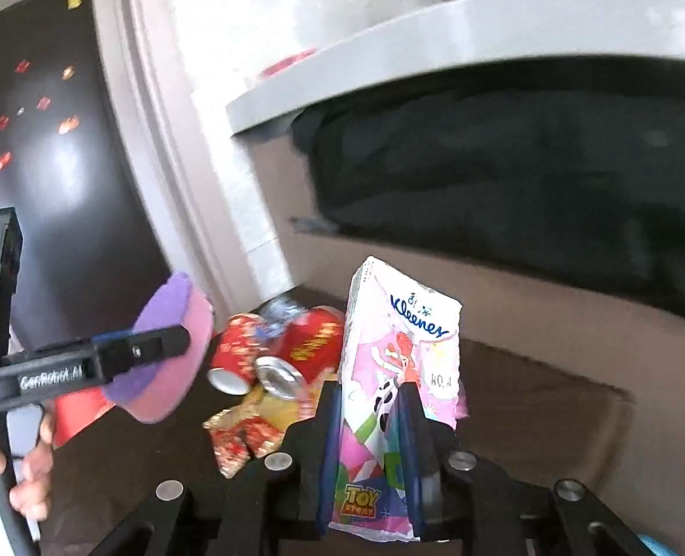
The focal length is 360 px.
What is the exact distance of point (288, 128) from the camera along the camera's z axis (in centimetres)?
46.1

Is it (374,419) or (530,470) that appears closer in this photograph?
(374,419)

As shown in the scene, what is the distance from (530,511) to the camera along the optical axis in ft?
0.203

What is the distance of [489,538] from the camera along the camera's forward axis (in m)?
0.051

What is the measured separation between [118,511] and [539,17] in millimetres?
570

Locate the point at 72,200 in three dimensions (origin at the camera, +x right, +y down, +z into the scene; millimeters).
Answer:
(-1416, -419, 1452)

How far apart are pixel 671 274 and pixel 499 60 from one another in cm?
19.3

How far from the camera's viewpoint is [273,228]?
0.637 m

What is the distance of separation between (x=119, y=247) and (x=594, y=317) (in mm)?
2033

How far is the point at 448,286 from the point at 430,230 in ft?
0.251

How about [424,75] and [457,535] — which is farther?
[424,75]

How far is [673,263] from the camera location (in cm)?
16.7

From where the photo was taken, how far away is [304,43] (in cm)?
58.4

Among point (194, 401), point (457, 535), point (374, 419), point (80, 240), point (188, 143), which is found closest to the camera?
point (457, 535)

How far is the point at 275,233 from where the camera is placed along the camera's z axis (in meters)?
0.639

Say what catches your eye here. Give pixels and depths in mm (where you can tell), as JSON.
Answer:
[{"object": "dark door", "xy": [40, 150]}, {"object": "black cloth", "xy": [548, 185], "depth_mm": 223}, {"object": "red paper cup", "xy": [235, 354], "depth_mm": 397}, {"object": "white ledge", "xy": [489, 21], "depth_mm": 186}, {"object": "pink Kleenex tissue pack", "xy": [402, 325], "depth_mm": 148}, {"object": "red can", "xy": [296, 360], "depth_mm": 360}]

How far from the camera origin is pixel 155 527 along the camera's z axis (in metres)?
0.055

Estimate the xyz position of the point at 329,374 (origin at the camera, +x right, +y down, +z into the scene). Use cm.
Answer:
(-1.4, 9.7, 35.5)
